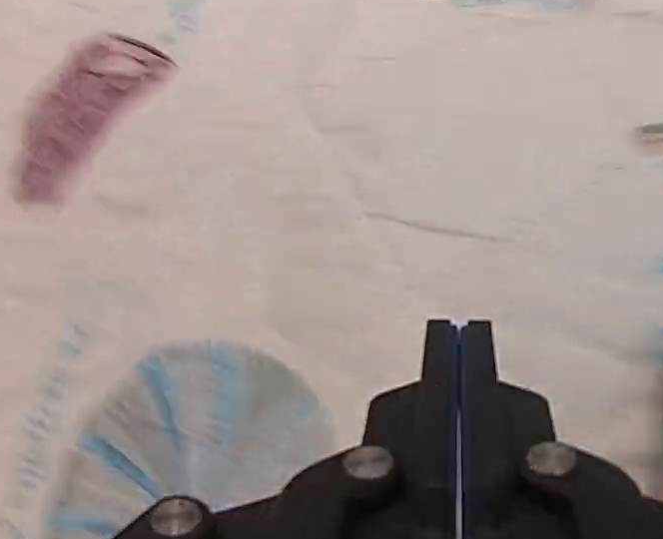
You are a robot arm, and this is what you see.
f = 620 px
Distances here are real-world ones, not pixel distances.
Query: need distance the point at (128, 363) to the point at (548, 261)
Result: Approx. 5.4 inches.
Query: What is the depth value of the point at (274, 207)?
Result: Approx. 8.1 inches.
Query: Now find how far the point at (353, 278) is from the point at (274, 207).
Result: Approx. 1.8 inches.
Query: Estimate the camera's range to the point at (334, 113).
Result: Approx. 8.8 inches.
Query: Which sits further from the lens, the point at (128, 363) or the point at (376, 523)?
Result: The point at (128, 363).
